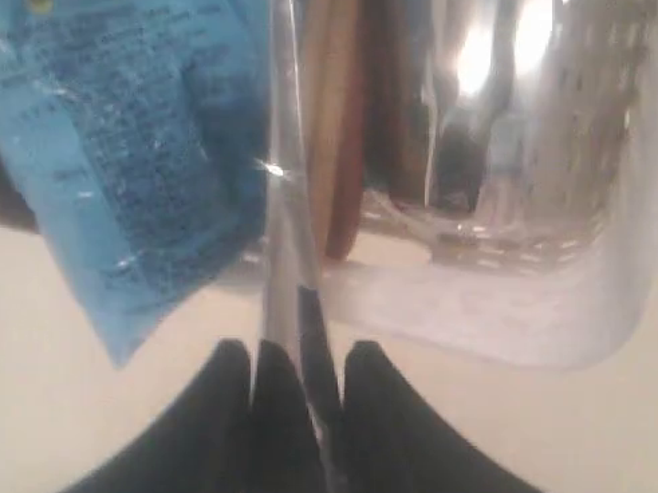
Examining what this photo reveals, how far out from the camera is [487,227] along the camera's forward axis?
0.162 metres

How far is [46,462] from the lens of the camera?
425mm

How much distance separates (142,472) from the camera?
0.072 meters

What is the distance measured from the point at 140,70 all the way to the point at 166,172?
0.068 ft

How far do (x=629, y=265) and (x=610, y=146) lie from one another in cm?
7.5

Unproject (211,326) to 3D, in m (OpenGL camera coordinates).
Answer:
(-0.056, -0.038, -0.312)

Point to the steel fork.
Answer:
(286, 202)

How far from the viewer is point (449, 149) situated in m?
0.156

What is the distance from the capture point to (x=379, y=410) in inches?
3.58

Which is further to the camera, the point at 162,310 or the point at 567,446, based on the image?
the point at 567,446

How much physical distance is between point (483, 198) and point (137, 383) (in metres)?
0.255

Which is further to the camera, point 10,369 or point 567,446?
point 10,369

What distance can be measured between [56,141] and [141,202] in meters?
0.020

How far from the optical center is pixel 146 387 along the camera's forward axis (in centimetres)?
35.1

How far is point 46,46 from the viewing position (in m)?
0.120

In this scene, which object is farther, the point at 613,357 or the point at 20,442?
the point at 20,442

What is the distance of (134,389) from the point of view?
357mm

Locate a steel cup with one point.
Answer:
[547, 110]

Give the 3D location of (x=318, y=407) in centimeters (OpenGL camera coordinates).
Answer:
(-0.2, -2.3, -9.5)
